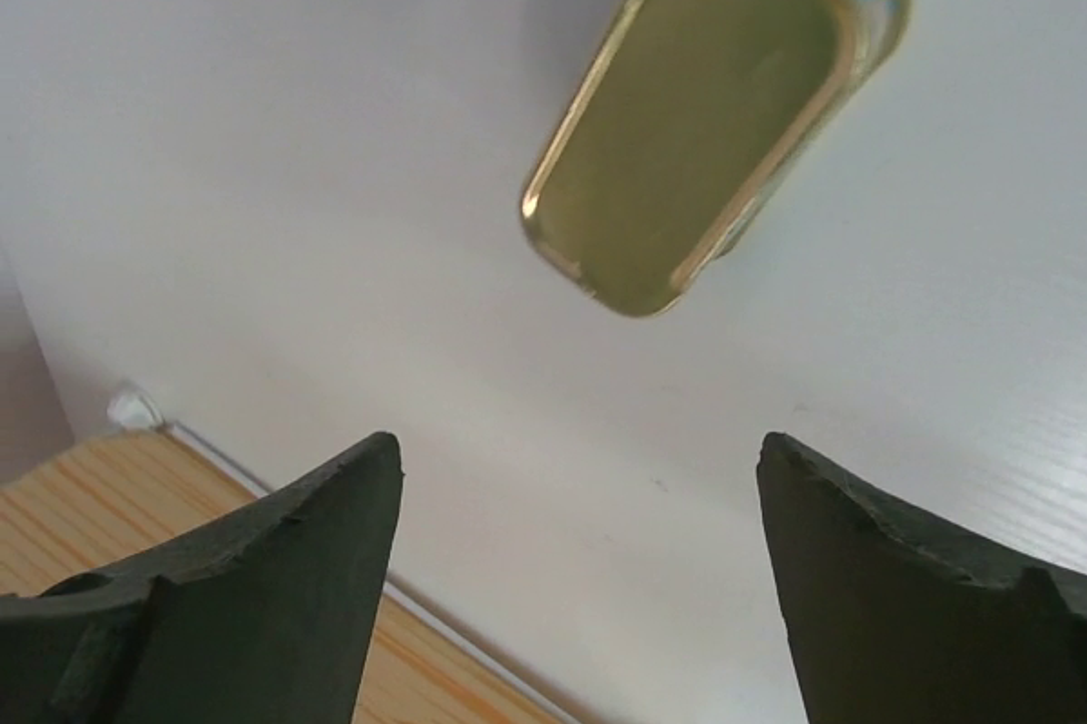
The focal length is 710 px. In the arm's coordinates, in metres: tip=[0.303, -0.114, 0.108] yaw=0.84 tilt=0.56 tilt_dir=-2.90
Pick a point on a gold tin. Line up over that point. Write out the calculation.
Gold tin: pixel (744, 33)
Spot straight below the gripper: (725, 258)
Error right in the image ≈ 0.011 m
Error up in the image ≈ 0.073 m
Image right, in the arm's axes = (cos(yaw), sin(yaw)) = (cos(0.84), sin(0.84)) = (0.667, 0.745)
Image up, in the arm's axes = (-sin(yaw), cos(yaw)) = (-0.745, 0.667)
Move = error right × image right + error up × image up = 0.011 × (0.667, 0.745) + 0.073 × (-0.745, 0.667) = (-0.047, 0.057) m
Target = tip + move = (0.303, -0.114) + (-0.047, 0.057) = (0.256, -0.057) m
Length of the move = √((-0.047)² + 0.057²) = 0.074 m
Lined up already (within 0.02 m)? 0.074 ≥ 0.02, so no
